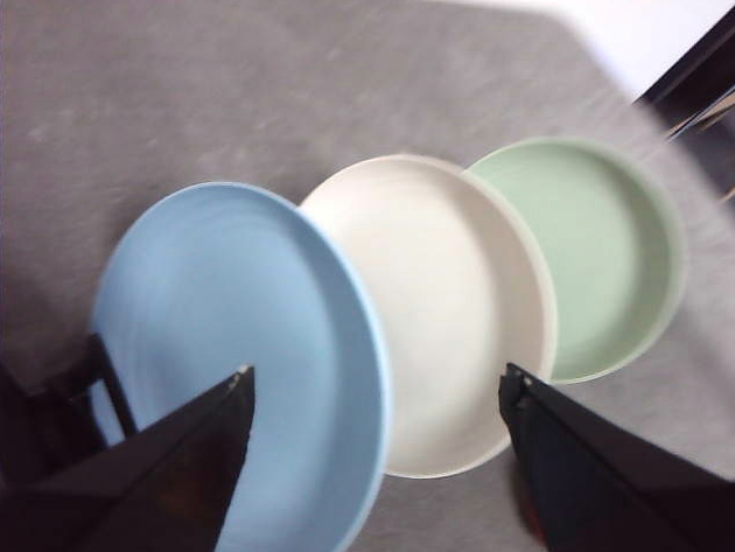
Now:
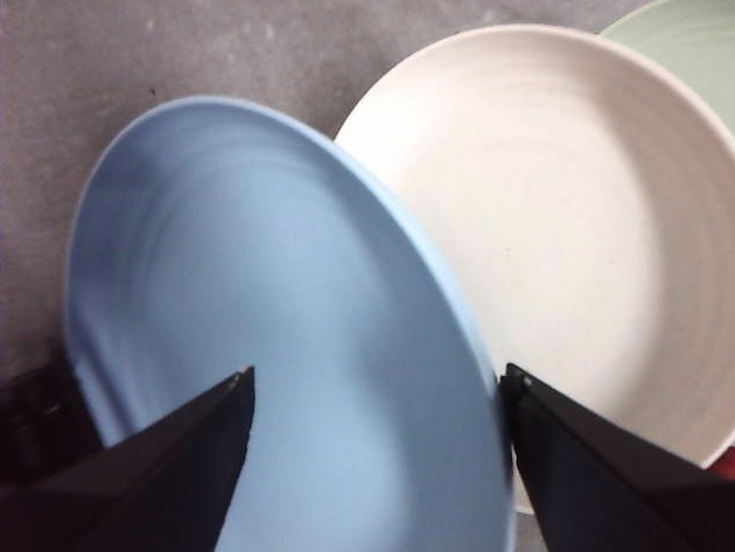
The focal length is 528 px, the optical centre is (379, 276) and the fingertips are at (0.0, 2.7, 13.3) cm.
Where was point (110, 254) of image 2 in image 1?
[134, 286]
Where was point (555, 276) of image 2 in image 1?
[434, 310]
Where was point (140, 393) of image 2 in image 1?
[139, 393]
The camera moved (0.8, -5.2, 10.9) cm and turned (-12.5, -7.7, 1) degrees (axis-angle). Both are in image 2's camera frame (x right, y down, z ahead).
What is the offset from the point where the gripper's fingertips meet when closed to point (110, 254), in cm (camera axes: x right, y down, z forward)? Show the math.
Match in image 1: (134, 286)
Lens distortion: small
Without the rotation = (134, 286) rotated by (12.5, 7.7, -1) degrees = (211, 175)
Parallax in x = 211 - 110 = 101 px
Pixels from centre = 211 - 379 = -168 px
Depth = (focal length * move right - pixels from centre * move ahead) / parallax = (528 * 0.8 - (-168) * 10.9) / 101 = (422.4 - (-1831.2)) / 101 = 2253.6 / 101 = 22.3 cm
Right of the camera = (x - centre x) * depth / focal length = (110 - 379) * 22.3 / 528 = -11.4 cm
Down from the camera = (y - centre y) * depth / focal length = (254 - 276) * 22.3 / 528 = -0.9 cm
Offset = (right, down, depth) - fingertips = (-11.4, -0.9, 22.3) - (0.0, 2.7, 13.3) = (-11.4, -3.6, 9.0) cm
Would the fingertips close on that exact spot? no
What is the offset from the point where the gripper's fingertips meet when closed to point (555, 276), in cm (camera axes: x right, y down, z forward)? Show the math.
Match in image 1: (434, 310)
Lens distortion: small
Without the rotation = (434, 310) rotated by (12.5, 7.7, -1) degrees = (508, 192)
Parallax in y = 192 - 276 = -84 px
Pixels from centre = 192 - 276 = -84 px
Depth = (focal length * move down - pixels from centre * move ahead) / parallax = (528 * (-5.2) - (-84) * 10.9) / (-84) = (-2745.6 - (-915.6)) / (-84) = -1830 / (-84) = 21.8 cm
Right of the camera = (x - centre x) * depth / focal length = (555 - 379) * 21.8 / 528 = 7.3 cm
Down from the camera = (y - centre y) * depth / focal length = (276 - 276) * 21.8 / 528 = 0.0 cm
Offset = (right, down, depth) - fingertips = (7.3, 0.0, 21.8) - (0.0, 2.7, 13.3) = (7.3, -2.7, 8.5) cm
Would the fingertips close on that exact spot? no
